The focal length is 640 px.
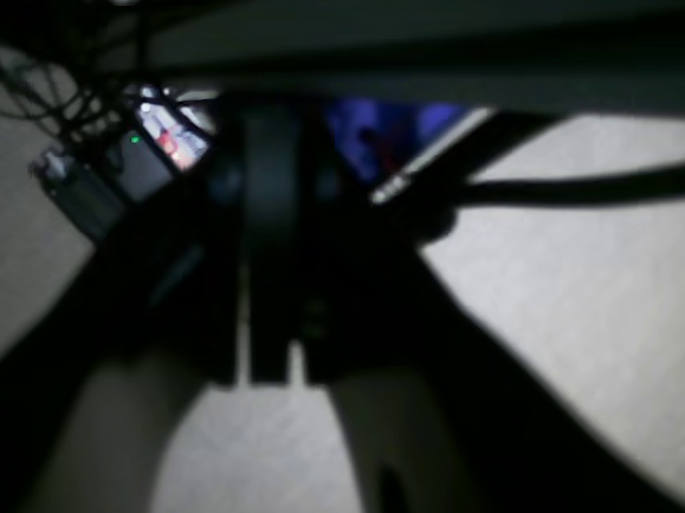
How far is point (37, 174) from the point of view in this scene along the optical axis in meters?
0.82

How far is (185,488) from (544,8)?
101.1cm

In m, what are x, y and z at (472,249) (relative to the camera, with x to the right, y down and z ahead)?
(0.199, -0.012, 1.036)

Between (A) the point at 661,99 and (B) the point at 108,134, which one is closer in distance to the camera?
(A) the point at 661,99

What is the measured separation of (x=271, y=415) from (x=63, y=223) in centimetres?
42.8

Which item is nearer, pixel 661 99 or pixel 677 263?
pixel 661 99

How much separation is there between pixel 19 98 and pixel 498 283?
76.9 cm

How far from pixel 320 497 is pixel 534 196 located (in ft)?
3.33

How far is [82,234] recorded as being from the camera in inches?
34.39

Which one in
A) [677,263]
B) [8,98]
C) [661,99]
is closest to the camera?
[661,99]

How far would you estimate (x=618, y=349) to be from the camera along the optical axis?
120.3 centimetres

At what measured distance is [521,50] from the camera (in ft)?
0.36

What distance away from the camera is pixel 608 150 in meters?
1.07

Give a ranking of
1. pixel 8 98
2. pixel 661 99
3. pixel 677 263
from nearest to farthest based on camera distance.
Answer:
pixel 661 99 → pixel 8 98 → pixel 677 263

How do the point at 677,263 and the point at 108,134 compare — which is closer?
the point at 108,134

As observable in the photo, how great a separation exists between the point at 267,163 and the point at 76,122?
32.15 inches

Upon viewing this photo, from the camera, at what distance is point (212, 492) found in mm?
1007

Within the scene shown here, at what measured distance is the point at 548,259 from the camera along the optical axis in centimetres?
109.5

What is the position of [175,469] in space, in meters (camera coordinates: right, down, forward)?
(-0.256, 0.323, 0.977)

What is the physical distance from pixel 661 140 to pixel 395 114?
1036mm

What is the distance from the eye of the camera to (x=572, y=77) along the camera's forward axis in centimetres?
10.5

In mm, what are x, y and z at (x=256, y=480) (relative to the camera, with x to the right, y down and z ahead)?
(-139, 351, 1029)

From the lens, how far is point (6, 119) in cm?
80.6
